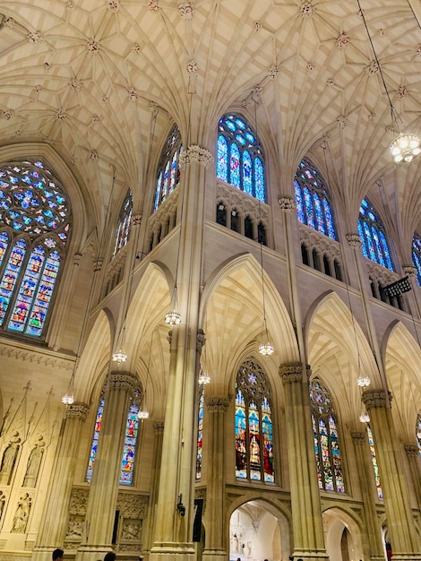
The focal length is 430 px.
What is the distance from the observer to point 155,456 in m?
18.5

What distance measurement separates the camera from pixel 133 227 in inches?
693

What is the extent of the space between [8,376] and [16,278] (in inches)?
169

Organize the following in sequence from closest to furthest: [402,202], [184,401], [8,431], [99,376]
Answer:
[184,401] < [8,431] < [99,376] < [402,202]

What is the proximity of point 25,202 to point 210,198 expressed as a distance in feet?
34.0

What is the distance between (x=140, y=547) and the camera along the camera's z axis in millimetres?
16891

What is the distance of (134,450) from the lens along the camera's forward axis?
18.7m

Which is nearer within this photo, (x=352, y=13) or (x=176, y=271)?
(x=176, y=271)

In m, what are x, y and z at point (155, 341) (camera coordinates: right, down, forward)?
(-2.51, 2.79, 19.61)

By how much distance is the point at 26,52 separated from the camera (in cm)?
1639

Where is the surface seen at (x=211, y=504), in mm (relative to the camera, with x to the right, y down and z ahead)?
(50, 8390, 16172)

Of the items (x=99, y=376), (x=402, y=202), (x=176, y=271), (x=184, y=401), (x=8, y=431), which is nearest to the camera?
(x=184, y=401)

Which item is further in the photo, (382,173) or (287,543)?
(382,173)

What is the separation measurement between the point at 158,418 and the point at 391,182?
672 inches

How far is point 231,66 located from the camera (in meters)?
17.1

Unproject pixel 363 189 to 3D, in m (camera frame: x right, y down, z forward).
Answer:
(7.46, -4.44, 21.05)

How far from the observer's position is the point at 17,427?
51.5 feet

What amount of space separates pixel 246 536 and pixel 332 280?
1505 cm

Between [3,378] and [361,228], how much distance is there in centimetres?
1733

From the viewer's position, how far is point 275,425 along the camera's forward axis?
20.0m

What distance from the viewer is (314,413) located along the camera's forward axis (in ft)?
71.3

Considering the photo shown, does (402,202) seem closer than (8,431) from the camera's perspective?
No

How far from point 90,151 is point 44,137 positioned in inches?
94.4
